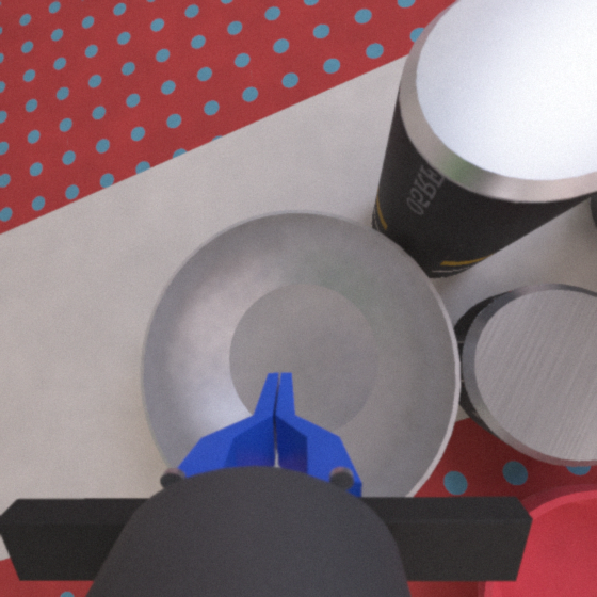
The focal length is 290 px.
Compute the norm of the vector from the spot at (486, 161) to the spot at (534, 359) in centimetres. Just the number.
10.6

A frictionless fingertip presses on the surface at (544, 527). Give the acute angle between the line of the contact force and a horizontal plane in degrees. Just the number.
90

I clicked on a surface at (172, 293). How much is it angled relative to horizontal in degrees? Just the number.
82

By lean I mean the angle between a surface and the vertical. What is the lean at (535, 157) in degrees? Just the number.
90

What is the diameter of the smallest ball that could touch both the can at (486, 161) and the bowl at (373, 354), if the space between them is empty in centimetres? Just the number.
0.5

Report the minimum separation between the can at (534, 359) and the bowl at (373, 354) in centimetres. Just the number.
1.1

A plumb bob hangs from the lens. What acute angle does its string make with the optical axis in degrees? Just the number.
12

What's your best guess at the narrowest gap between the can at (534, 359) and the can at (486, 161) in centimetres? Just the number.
2.0

